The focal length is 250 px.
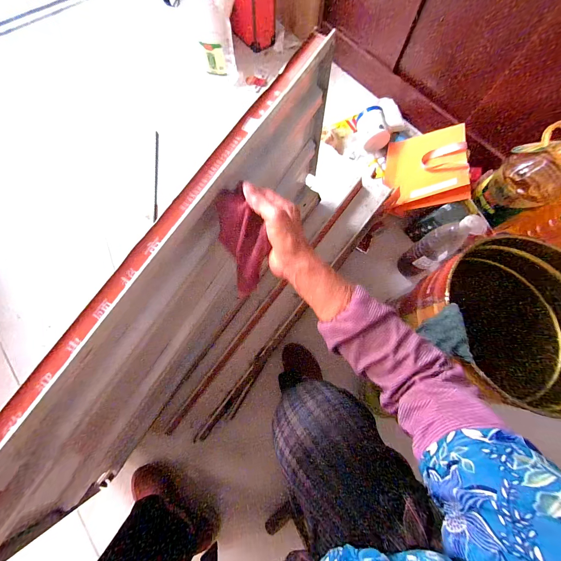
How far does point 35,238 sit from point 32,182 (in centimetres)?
29.4

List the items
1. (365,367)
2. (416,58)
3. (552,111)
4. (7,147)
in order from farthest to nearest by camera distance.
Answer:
(7,147), (416,58), (552,111), (365,367)

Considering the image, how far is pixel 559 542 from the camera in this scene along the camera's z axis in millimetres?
131

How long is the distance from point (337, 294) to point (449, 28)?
3.520 ft

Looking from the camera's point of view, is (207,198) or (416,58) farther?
(416,58)

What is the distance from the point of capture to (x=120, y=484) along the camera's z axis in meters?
0.653

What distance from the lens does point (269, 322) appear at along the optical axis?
0.660 m

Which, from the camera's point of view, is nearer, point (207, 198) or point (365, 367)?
point (365, 367)

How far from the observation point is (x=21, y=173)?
1.088 meters

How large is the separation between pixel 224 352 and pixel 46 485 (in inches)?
14.06

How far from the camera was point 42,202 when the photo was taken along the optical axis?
1095 millimetres

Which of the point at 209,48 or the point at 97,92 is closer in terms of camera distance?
the point at 209,48

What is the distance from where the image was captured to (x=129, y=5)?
1064 mm

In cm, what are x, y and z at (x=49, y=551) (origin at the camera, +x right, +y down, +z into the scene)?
(-49.3, 57.9, 52.7)

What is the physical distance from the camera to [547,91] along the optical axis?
0.670 m

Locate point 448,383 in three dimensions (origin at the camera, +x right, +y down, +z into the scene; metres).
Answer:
(0.167, 0.103, 0.246)

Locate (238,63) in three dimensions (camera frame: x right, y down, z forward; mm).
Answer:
(-183, -936, 1066)

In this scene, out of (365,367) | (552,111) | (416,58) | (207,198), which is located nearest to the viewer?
(365,367)

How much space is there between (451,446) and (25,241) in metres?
1.425

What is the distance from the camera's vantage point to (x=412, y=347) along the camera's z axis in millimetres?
268

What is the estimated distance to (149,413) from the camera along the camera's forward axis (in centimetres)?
53.8

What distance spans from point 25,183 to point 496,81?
5.959ft

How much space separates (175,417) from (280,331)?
323 mm
